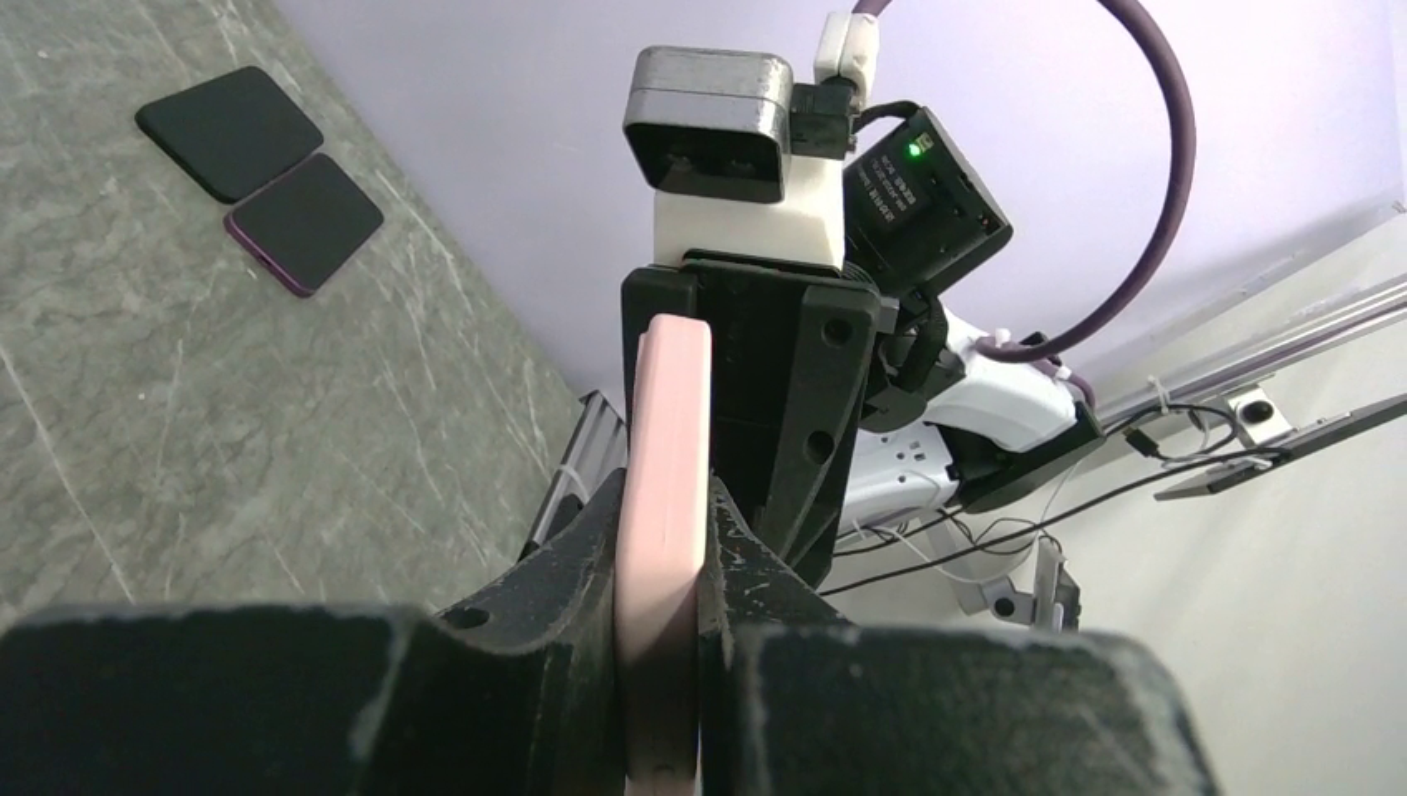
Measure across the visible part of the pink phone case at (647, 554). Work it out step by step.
Real span: about 1.2 cm
Edges: (618, 553), (702, 556)
Span in pixels = sqrt((702 - 618)^2 + (556 - 553)^2) = 84 px
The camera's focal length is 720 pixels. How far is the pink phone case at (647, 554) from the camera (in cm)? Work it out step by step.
Depth = focal length * real span / span in pixels = 720 * 1.2 / 84 = 10.3 cm
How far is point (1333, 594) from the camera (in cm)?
111.7
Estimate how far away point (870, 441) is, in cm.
55.1
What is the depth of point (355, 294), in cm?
54.8
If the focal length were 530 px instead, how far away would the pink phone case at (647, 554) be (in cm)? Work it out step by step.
Depth = focal length * real span / span in pixels = 530 * 1.2 / 84 = 7.6 cm
